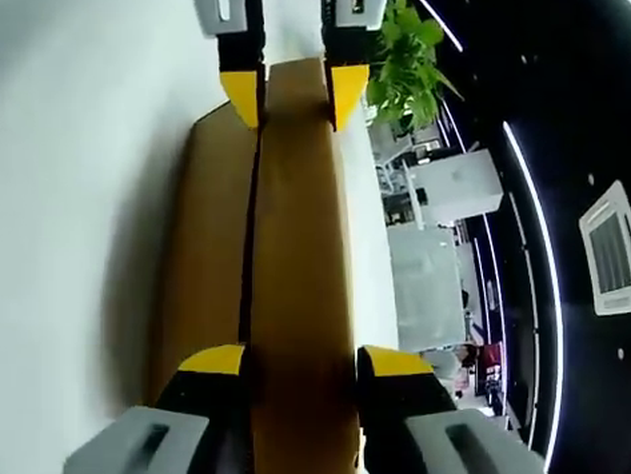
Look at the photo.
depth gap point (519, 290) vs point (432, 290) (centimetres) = 326.4
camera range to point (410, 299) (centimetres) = 95.8
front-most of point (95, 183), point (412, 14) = point (95, 183)
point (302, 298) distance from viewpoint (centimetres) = 11.6
